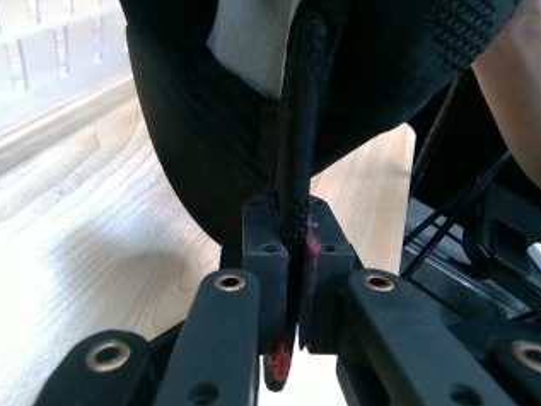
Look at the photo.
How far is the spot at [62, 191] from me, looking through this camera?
The spot at [62, 191] sits 9.3 inches from the camera.
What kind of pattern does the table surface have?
It has a light wood-grain pattern.
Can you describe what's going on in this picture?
A black gripper is pinching the edge of a black fabric item with a light grey part, above a pale wooden surface.
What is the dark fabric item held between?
The two black gripper jaws
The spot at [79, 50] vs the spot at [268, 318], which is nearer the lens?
Comparing how far the spot at [79, 50] and the spot at [268, 318] are from the camera, the nearer is the spot at [268, 318].
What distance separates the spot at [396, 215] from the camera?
The spot at [396, 215] lies at roughly 14.3 inches from the camera.
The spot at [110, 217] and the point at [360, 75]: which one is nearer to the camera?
Of the two, the spot at [110, 217] and the point at [360, 75], the one nearest the camera is the point at [360, 75].
